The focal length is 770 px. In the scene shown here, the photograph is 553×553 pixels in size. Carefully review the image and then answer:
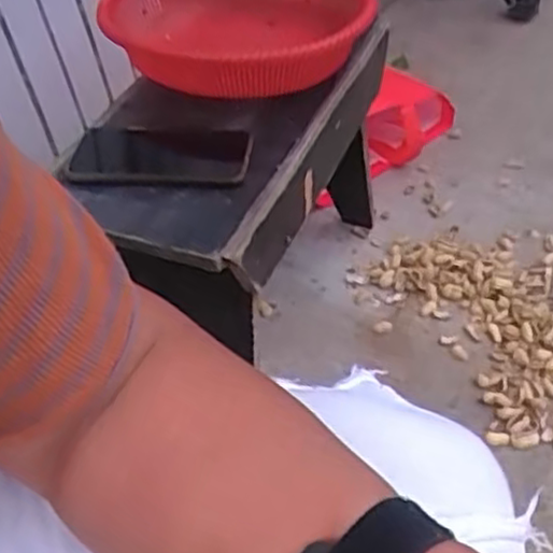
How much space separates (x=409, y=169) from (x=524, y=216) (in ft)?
0.714

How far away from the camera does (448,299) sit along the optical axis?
3.319 feet

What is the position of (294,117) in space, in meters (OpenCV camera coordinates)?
(0.018, -0.159, 0.774)

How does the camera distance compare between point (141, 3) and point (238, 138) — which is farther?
point (141, 3)

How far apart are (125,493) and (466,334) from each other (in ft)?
2.514

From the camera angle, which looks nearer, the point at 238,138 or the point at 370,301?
the point at 238,138

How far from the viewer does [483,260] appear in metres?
1.038

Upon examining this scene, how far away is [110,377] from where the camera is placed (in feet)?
0.869

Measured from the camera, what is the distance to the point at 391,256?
1.073 meters

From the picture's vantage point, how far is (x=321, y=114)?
0.776m

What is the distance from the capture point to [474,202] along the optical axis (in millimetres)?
1170

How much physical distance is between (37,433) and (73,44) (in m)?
0.954

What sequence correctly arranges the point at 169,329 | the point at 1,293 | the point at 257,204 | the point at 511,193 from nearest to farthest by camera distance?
1. the point at 1,293
2. the point at 169,329
3. the point at 257,204
4. the point at 511,193

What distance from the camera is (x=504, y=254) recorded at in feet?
3.442

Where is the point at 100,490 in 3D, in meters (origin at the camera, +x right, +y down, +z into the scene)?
(-0.061, 0.074, 0.261)

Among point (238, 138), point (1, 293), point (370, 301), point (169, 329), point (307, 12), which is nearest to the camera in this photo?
point (1, 293)

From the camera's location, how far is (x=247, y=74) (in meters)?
0.777

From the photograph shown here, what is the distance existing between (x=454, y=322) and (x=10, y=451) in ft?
2.524

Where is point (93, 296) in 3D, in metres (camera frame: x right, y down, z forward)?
(-0.065, 0.007, 0.268)

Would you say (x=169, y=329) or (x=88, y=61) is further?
(x=88, y=61)

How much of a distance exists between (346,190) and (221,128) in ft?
1.175

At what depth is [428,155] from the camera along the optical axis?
126.7 centimetres

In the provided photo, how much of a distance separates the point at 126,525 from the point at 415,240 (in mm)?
865
